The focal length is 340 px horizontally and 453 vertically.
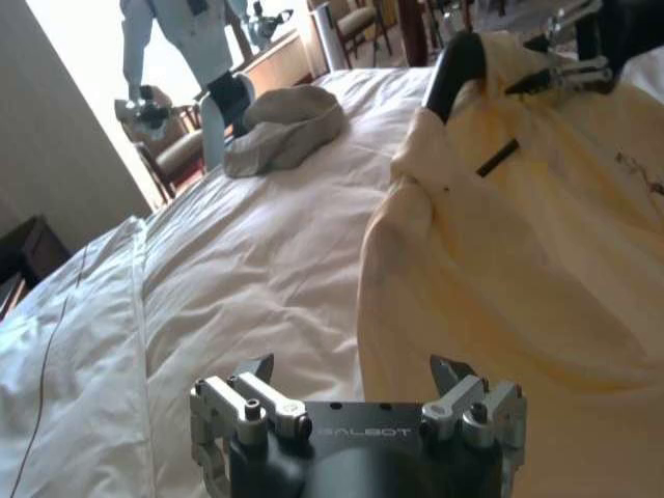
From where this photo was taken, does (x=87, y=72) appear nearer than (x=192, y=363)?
No

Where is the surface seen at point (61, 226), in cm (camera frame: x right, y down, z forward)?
(-211.6, -16.3, 260.1)

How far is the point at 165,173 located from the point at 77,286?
196.9 cm

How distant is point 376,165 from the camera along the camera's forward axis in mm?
805

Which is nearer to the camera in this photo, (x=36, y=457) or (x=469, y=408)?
(x=469, y=408)

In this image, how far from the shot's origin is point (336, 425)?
127mm

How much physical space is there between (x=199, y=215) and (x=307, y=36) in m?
3.653

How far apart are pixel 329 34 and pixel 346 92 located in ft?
7.606

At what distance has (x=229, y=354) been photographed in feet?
1.893

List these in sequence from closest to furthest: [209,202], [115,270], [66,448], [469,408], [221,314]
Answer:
[469,408], [66,448], [221,314], [115,270], [209,202]

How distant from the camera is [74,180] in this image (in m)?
2.598

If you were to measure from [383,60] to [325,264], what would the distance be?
3538mm

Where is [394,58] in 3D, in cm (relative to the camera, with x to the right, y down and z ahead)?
(63.4, -157.4, 360.7)

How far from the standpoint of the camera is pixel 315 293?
2.004 ft

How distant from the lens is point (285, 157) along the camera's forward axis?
1079 millimetres

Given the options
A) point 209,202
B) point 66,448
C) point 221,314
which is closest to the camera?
point 66,448

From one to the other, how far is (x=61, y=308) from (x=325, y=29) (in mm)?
3040

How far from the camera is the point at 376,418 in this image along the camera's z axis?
13.0 cm

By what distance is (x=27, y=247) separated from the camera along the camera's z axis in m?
2.033

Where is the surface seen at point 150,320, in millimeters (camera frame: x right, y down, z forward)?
(-423, 112, 774)

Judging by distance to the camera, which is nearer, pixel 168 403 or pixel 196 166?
pixel 168 403

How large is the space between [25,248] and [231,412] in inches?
101.56

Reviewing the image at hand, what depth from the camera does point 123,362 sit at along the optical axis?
2.163ft
